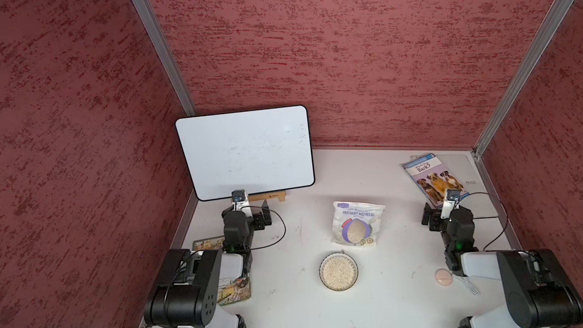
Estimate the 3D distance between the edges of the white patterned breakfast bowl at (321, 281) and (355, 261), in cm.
11.7
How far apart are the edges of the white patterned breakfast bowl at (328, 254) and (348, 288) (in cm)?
11.4
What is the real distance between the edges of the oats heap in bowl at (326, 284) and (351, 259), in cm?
10.5
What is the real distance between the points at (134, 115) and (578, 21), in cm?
126.4
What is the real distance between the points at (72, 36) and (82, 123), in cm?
18.5
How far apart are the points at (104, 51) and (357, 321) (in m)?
0.970
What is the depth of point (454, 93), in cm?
105.9
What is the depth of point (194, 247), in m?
0.933
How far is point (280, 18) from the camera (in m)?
0.853
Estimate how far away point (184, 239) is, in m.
0.961
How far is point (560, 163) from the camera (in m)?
0.835
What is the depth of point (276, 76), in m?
1.003
